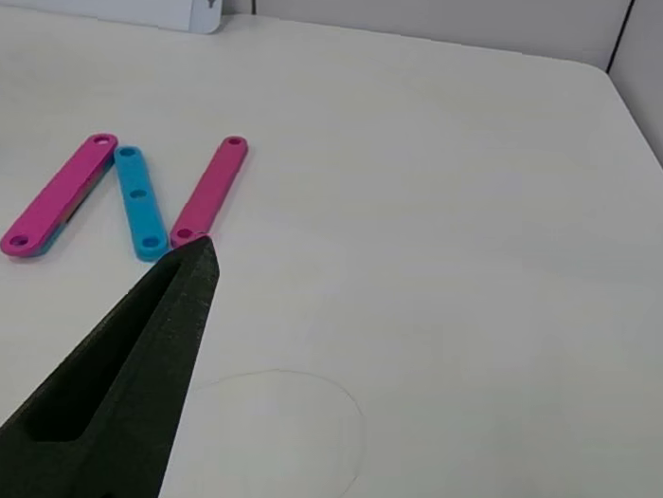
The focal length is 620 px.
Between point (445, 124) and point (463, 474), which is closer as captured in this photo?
point (463, 474)

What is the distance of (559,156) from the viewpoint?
0.502 m

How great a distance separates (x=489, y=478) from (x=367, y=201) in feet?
0.711

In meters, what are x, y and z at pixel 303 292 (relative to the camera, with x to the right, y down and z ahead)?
(-0.014, 0.025, 0.350)

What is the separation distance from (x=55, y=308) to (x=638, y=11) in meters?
0.600

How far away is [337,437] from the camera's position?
27.6cm

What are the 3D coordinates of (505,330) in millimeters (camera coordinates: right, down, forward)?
(98, 46, 335)

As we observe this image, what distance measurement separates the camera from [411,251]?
0.386 meters

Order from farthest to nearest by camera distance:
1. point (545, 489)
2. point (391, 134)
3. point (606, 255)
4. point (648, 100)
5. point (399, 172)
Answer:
point (648, 100) > point (391, 134) > point (399, 172) > point (606, 255) > point (545, 489)

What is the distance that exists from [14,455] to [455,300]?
0.295 m

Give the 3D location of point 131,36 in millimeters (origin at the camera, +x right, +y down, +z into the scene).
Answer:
(-186, -199, 616)

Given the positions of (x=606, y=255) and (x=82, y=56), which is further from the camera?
(x=82, y=56)

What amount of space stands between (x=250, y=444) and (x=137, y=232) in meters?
0.158

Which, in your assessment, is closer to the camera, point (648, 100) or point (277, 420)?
point (277, 420)

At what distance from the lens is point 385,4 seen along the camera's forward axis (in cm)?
67.2

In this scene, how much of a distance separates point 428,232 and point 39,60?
14.75 inches

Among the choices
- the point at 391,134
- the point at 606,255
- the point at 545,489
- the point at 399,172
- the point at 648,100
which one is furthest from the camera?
the point at 648,100

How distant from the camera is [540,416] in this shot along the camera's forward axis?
0.290 metres

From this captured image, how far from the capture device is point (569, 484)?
261mm

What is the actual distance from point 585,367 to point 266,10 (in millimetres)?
531

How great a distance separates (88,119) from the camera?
0.487 metres

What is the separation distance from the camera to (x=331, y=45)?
64.3 cm

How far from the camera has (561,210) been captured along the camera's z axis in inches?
17.19
